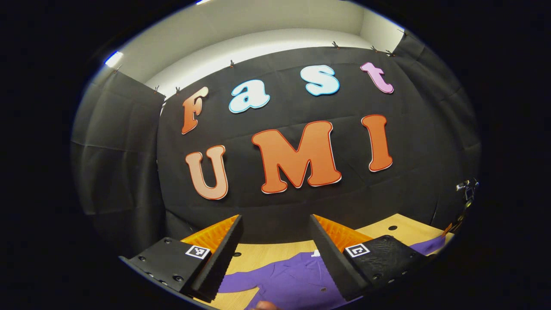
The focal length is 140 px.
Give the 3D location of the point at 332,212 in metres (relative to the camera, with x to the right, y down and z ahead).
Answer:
(0.301, 0.338, 0.632)

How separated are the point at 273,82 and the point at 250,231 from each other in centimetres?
106.0

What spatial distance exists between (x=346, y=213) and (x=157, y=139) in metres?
1.584

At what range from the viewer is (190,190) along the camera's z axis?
0.817 meters

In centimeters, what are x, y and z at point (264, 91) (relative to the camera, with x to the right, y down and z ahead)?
(-6.7, -44.1, 73.8)

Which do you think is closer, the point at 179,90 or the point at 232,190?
the point at 232,190

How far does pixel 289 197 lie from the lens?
0.669 m

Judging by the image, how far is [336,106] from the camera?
61.9cm

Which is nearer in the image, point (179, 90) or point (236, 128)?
point (236, 128)

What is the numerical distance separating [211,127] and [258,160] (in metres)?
0.405

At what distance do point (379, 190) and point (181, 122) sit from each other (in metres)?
1.433

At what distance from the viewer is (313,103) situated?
2.131 ft

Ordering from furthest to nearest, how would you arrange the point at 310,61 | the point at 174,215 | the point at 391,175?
the point at 174,215, the point at 310,61, the point at 391,175

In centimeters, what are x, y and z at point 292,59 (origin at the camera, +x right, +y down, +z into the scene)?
(12.1, -75.8, 71.6)

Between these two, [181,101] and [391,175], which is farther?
[181,101]

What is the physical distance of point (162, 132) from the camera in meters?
0.912

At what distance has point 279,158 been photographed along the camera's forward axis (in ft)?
2.184

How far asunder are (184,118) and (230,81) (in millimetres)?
474

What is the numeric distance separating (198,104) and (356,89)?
1071 millimetres

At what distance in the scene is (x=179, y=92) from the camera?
0.939 m

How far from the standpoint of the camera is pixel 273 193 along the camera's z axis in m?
0.682

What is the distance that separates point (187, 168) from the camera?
815mm

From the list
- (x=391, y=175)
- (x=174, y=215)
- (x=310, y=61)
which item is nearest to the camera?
(x=391, y=175)
